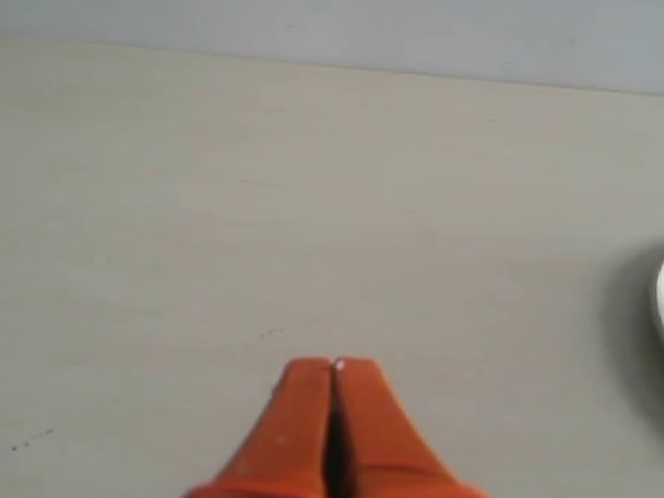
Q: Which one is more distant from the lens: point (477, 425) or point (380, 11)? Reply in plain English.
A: I'd go with point (380, 11).
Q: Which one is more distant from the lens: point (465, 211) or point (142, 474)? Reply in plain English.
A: I'd go with point (465, 211).
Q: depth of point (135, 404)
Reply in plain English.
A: Roughly 31.6 centimeters.
